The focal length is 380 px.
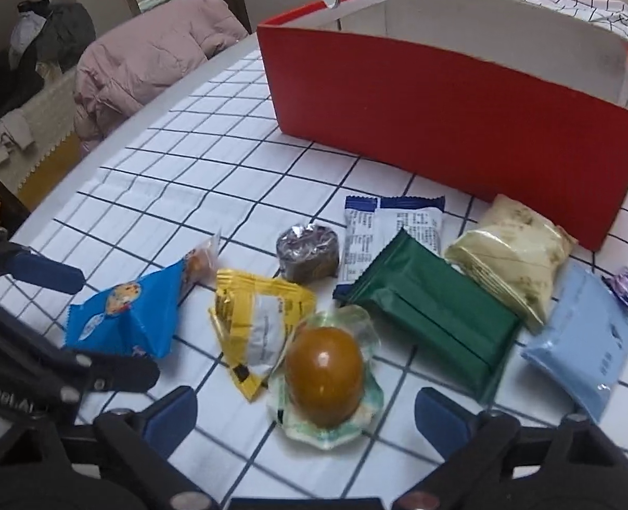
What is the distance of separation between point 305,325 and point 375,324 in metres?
0.040

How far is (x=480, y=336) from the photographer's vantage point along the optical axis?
179 mm

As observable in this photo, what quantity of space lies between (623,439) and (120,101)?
1160mm

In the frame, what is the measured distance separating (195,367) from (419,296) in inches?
5.07

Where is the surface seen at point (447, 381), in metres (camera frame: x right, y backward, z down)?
(0.068, -0.181, 0.063)

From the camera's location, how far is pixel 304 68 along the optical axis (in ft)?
0.890

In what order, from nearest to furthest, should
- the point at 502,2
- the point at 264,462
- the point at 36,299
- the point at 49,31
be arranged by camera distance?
the point at 264,462 < the point at 36,299 < the point at 502,2 < the point at 49,31

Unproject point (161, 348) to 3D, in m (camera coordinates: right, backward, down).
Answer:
(-0.082, -0.191, 0.049)

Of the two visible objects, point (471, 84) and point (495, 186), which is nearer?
point (471, 84)

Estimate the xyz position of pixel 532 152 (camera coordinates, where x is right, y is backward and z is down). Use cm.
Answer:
(13.1, -20.2, -6.5)

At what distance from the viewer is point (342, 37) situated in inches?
8.98

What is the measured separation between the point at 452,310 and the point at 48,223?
379 mm

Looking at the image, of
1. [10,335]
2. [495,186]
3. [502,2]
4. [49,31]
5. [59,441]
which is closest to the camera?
[59,441]

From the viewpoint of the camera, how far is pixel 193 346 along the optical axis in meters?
0.215

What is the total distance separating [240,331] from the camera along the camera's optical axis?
7.15 inches

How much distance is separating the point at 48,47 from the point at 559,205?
2.139m

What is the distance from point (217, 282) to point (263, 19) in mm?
1356

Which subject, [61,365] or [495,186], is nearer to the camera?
[61,365]

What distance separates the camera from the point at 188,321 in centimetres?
22.7

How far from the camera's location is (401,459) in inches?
6.26

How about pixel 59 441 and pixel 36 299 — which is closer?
pixel 59 441

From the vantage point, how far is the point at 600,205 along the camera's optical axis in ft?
0.628

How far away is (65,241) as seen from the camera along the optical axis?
0.305m
